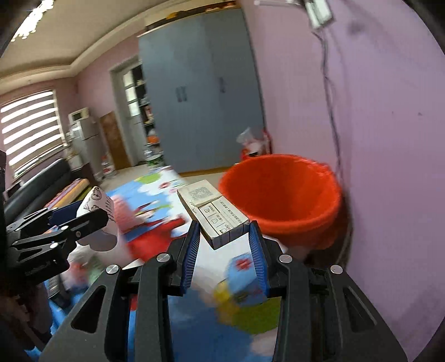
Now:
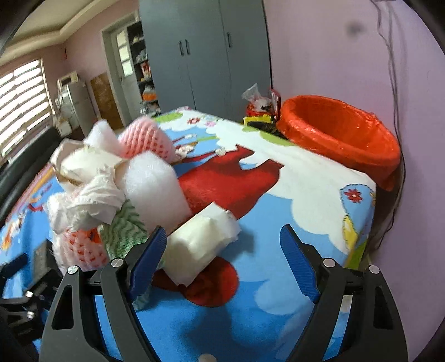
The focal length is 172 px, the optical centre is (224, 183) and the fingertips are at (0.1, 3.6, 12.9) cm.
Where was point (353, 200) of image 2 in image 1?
[240, 268]
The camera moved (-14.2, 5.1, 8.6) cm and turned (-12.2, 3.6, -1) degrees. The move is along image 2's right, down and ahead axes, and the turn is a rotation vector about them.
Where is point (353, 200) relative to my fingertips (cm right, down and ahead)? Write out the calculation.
Same point in image 1: (240, 268)
Lens distortion: too large to triangulate
Depth ≈ 15.4 cm
Right of the camera ≈ 14.8 cm
Down from the camera ≈ 2.0 cm
Offset = (right, down, depth) - fingertips = (14.8, 2.0, 15.4) - (0.1, 3.6, 12.9) = (14.7, -1.6, 2.5) cm
Between the fingers? no
